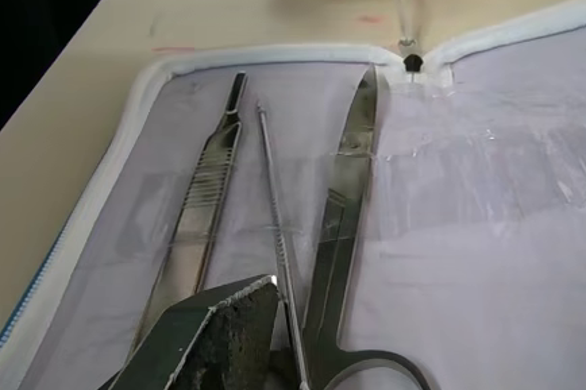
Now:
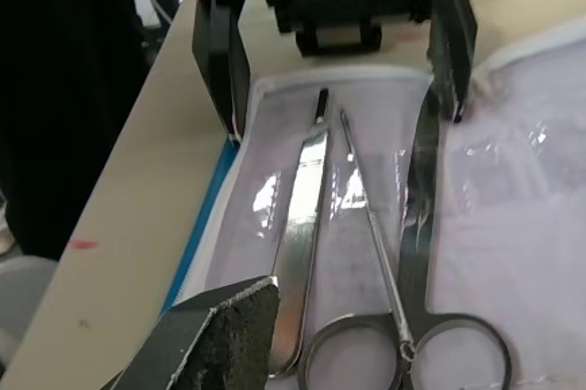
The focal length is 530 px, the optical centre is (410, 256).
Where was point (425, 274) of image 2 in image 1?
[338, 315]
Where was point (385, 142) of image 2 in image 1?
[306, 143]
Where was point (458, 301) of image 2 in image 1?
[373, 354]
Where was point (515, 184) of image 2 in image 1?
[456, 204]
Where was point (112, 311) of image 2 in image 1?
out of view
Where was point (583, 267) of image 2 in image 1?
[529, 316]
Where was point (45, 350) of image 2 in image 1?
out of view
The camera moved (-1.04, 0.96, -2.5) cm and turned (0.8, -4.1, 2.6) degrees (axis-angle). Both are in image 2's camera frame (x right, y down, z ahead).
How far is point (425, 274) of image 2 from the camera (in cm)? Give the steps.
In image 1: (338, 315)
Lens distortion: small
Without the rotation = (338, 315) rotated by (-0.8, 4.1, -2.6) degrees = (379, 324)
Parallax in y = 324 − 274 = 50 px
Pixels from centre = 324 − 256 = 68 px
Depth = (focal length × move down − pixels from centre × move ahead) ÷ parallax = (530 × 0.96 − 68 × (-2.5)) ÷ 50 = (508.8 − (-170)) ÷ 50 = 678.8 ÷ 50 = 13.6 cm
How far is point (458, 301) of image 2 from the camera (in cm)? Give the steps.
In image 1: (373, 354)
Lens distortion: small
Without the rotation = (373, 354) rotated by (-0.8, 4.1, -2.6) degrees = (416, 362)
Parallax in y = 362 − 301 = 61 px
Pixels from centre = 362 − 256 = 106 px
Depth = (focal length × move down − pixels from centre × move ahead) ÷ parallax = (530 × 0.96 − 106 × (-2.5)) ÷ 61 = (508.8 − (-265)) ÷ 61 = 773.8 ÷ 61 = 12.7 cm
